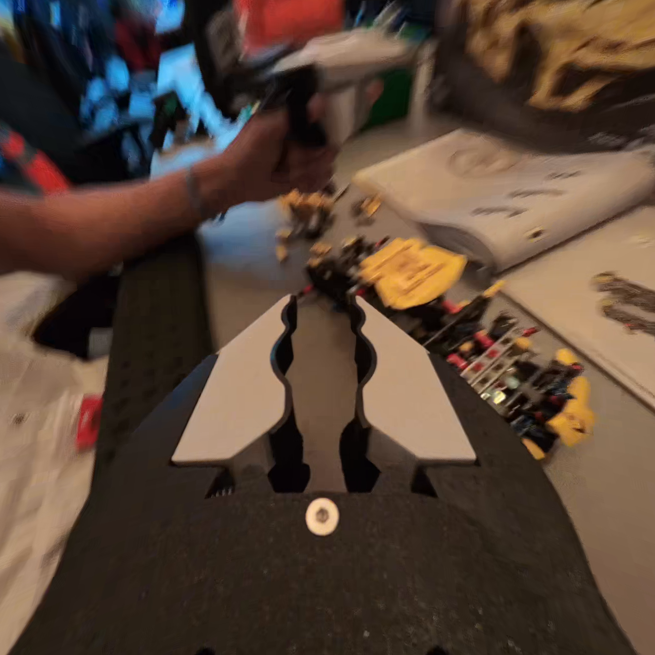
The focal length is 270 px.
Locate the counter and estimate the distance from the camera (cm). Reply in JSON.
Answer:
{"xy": [602, 496], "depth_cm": 16.3}

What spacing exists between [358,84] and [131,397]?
0.304m

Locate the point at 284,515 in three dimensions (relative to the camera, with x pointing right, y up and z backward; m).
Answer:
(-0.008, -0.034, -0.050)

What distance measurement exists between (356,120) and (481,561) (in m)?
0.272

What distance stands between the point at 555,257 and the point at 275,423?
1.035 ft

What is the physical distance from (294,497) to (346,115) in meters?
0.259

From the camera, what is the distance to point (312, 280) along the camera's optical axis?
28.0cm

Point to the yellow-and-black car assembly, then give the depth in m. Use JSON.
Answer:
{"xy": [407, 273], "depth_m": 0.202}

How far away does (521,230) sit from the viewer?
0.247m

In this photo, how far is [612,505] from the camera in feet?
0.526

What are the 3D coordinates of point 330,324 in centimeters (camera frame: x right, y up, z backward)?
(0.3, 0.2, -26.7)

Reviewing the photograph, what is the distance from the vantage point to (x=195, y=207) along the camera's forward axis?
0.318m

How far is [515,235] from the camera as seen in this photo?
246 mm

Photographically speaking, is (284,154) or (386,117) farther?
(386,117)

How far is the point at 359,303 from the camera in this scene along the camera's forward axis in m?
0.125

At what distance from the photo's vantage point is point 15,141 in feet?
4.871

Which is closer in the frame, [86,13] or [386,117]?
[386,117]

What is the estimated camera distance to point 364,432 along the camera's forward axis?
0.232 feet

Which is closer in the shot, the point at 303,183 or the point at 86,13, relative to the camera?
the point at 303,183
